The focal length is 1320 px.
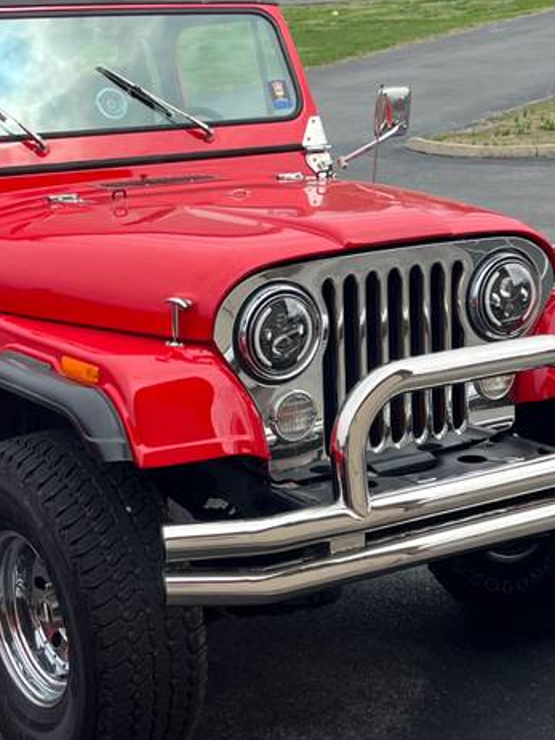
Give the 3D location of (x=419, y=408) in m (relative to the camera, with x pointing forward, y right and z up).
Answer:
(3.47, 0.37, -0.10)

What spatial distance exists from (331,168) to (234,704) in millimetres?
2062

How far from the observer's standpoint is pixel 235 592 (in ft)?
9.48

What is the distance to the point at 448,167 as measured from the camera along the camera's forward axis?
14.2m

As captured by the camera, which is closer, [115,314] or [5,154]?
[115,314]

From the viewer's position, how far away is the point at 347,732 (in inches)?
145

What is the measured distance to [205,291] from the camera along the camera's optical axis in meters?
3.10

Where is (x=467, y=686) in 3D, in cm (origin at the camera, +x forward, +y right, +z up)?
(393, 55, -92)

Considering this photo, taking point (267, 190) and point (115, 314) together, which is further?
point (267, 190)

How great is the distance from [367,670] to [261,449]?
124 centimetres

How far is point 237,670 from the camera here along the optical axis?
4.04 metres

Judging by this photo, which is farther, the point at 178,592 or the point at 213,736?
the point at 213,736

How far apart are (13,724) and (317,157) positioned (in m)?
2.35

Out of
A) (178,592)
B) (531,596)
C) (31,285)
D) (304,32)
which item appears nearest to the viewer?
(178,592)

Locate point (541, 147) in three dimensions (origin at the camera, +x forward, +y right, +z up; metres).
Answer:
(14.53, 2.88, 2.43)

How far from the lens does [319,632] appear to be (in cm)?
431

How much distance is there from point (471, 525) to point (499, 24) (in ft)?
99.2

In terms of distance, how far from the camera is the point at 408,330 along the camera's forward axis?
337 centimetres

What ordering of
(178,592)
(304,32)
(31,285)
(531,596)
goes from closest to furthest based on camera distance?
(178,592) → (31,285) → (531,596) → (304,32)

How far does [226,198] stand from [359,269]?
2.98 feet

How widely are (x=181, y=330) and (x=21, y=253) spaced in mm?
680

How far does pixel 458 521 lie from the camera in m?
3.18

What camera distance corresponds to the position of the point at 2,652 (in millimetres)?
3555
